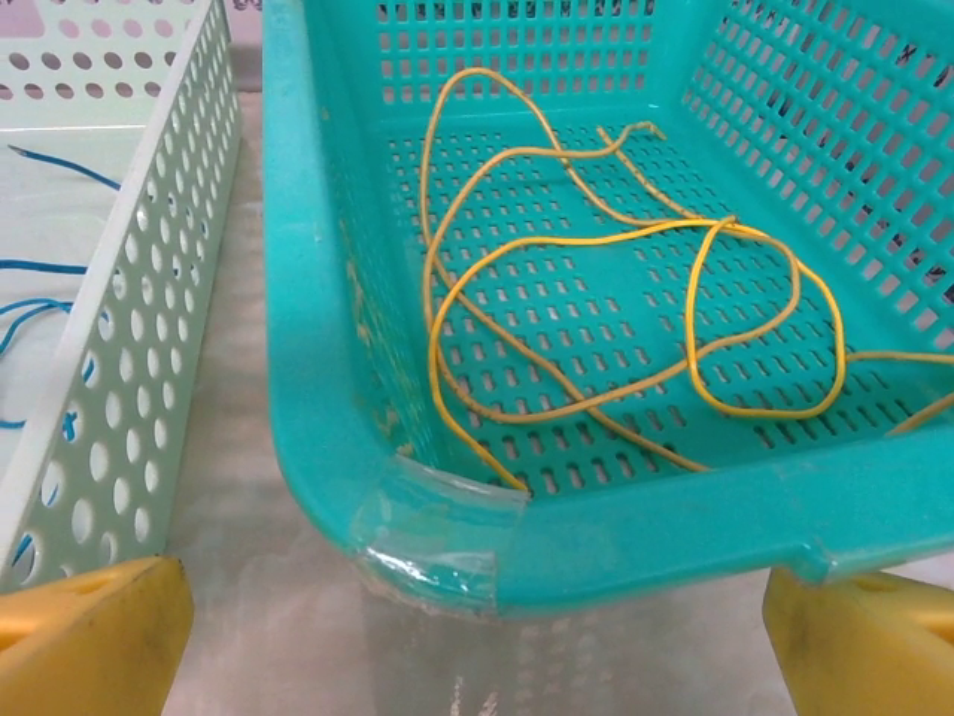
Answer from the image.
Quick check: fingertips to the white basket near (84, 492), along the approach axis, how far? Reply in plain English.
Moving straight along its axis, the tool tip reaches the level of the white basket near (84, 492) after 3.3 centimetres.

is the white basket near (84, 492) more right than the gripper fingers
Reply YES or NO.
NO

